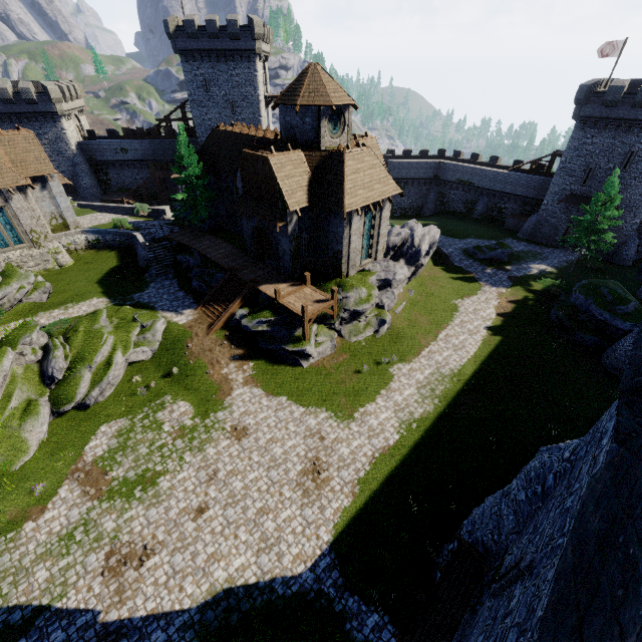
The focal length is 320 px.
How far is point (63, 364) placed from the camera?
68.4 ft

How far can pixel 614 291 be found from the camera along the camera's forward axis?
27328 millimetres

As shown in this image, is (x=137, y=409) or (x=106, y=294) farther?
(x=106, y=294)

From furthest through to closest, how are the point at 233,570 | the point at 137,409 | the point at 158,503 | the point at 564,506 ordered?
1. the point at 137,409
2. the point at 158,503
3. the point at 233,570
4. the point at 564,506

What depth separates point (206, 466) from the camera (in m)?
18.1

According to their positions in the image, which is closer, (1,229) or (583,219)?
(1,229)

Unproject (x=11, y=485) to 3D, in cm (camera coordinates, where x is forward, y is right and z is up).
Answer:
(1689, -1628, -863)

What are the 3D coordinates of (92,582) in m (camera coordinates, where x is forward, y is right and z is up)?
(14.00, -9.95, -11.40)

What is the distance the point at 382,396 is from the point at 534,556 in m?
15.5

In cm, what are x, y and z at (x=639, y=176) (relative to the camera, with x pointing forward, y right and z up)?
(3425, 3398, 1547)

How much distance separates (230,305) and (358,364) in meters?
11.1

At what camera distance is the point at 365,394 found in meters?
22.2

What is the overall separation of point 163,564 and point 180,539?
1076 millimetres

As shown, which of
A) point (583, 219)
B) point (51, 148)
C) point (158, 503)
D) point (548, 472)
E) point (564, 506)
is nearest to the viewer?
point (564, 506)

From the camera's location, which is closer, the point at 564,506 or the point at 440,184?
the point at 564,506

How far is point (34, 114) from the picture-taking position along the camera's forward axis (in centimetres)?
4278

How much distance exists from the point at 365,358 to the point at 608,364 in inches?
721

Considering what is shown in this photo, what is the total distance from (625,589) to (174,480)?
20239 mm

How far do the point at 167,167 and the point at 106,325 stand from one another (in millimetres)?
36889

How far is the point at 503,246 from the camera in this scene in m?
37.7

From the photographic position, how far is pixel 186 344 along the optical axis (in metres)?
24.3

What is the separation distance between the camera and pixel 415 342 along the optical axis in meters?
26.4

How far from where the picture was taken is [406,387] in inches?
896
